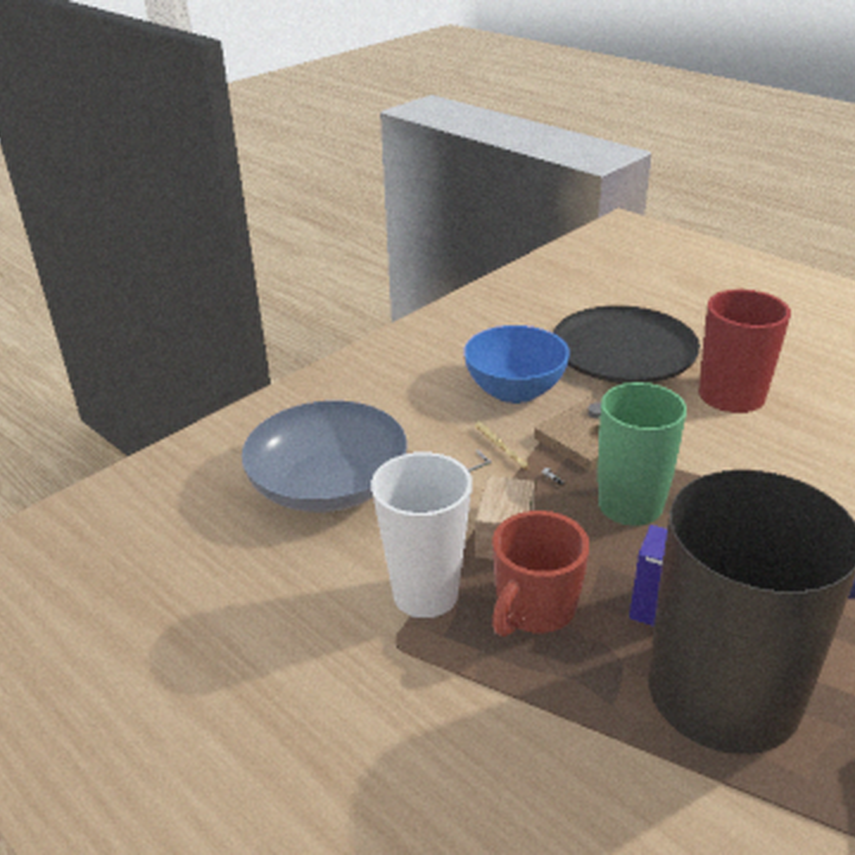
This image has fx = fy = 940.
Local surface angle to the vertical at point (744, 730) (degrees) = 2
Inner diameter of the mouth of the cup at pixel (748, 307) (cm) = 7
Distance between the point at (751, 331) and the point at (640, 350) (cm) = 17
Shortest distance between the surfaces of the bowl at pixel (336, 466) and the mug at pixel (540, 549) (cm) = 13
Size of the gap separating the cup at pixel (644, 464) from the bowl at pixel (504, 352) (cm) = 13
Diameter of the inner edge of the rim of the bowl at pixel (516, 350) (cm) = 10
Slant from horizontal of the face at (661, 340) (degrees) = 1
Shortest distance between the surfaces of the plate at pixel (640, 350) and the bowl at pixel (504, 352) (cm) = 2
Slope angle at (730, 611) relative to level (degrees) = 89
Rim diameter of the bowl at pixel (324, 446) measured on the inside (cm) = 15
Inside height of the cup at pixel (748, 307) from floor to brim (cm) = 10
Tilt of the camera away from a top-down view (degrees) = 55
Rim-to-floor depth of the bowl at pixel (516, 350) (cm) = 4
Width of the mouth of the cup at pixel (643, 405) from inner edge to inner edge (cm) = 6
